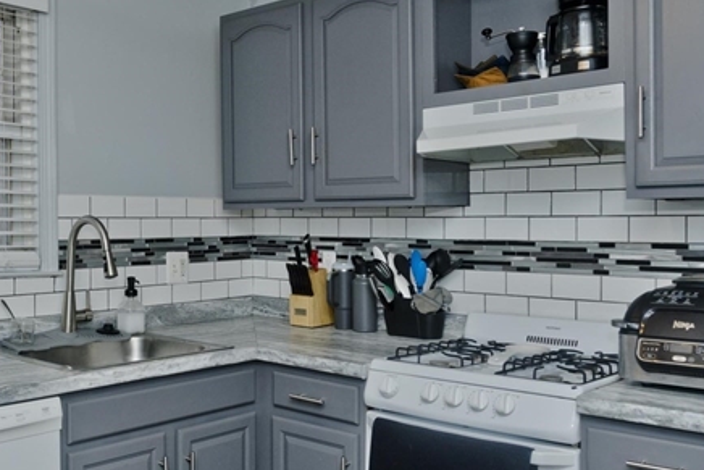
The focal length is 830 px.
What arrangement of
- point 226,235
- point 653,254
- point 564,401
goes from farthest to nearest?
1. point 226,235
2. point 653,254
3. point 564,401

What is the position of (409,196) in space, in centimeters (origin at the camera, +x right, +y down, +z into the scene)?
(18, -13, 294)

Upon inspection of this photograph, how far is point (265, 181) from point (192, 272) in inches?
19.8

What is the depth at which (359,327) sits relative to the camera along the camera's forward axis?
3.23 metres

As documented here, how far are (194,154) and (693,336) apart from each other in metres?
2.07

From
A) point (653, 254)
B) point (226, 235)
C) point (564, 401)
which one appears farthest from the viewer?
point (226, 235)

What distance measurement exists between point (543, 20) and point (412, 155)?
2.13ft

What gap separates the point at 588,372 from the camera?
2.37m

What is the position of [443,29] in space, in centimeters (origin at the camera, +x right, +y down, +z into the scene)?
(30, -70, 296)

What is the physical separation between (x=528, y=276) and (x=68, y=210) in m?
1.66

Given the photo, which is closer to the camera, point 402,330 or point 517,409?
point 517,409

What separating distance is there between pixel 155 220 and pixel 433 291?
1.13 meters

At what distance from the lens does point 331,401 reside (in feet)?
8.70

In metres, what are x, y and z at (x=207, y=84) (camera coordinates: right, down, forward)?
(-0.63, -0.64, 3.53)

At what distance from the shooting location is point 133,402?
95.1 inches

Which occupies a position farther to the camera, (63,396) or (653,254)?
(653,254)

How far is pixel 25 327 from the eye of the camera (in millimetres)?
2801

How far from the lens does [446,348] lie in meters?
2.73

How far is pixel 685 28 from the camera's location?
7.90 ft

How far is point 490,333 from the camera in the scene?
2981mm

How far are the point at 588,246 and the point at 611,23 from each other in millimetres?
731

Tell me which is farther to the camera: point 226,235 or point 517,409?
point 226,235

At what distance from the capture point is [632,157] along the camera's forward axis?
8.18 feet
